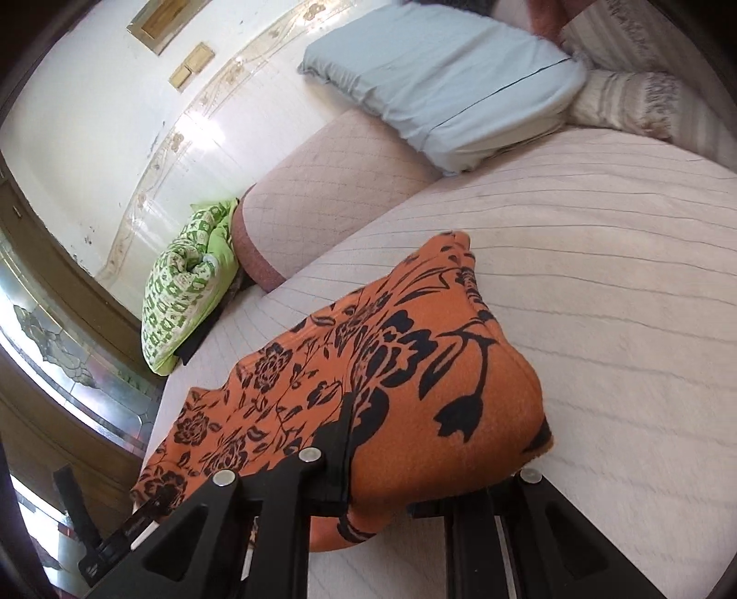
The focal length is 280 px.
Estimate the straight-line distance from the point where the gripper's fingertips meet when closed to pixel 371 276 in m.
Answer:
0.27

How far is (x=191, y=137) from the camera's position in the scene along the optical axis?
0.64 meters

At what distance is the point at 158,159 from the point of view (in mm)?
670

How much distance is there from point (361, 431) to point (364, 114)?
58.8 cm

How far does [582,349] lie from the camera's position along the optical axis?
0.16 metres

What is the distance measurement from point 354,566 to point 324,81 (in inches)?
32.00

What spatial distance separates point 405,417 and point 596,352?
15.7cm

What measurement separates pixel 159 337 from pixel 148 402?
62.5 cm

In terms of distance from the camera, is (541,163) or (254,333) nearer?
(541,163)

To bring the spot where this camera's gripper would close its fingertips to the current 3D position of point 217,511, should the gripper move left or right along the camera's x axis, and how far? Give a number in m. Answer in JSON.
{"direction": "left", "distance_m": 0.041}

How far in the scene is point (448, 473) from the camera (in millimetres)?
61

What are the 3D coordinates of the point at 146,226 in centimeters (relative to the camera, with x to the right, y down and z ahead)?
(-91.5, -39.0, 84.4)

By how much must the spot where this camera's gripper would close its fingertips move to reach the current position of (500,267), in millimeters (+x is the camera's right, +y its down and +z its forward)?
(122, -90, 121)

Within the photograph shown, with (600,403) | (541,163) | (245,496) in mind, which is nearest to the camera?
(245,496)

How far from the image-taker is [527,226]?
0.842 feet

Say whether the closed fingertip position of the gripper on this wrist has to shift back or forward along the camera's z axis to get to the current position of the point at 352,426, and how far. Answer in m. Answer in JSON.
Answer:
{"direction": "back", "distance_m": 0.039}

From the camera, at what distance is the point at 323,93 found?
0.60m

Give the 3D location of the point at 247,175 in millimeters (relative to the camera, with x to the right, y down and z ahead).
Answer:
(-394, -470, 762)

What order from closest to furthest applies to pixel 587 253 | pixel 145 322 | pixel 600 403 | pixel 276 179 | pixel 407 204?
pixel 600 403
pixel 587 253
pixel 407 204
pixel 276 179
pixel 145 322

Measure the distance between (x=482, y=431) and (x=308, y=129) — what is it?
0.87 metres

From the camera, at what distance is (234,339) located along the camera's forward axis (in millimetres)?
579

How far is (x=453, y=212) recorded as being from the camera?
36.0 cm

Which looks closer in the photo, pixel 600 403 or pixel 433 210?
pixel 600 403

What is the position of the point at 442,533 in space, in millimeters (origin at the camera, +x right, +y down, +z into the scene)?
(44, 130, 137)

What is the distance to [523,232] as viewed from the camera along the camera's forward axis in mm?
255

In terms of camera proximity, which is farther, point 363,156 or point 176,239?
point 176,239

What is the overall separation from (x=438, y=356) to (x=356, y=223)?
1.668ft
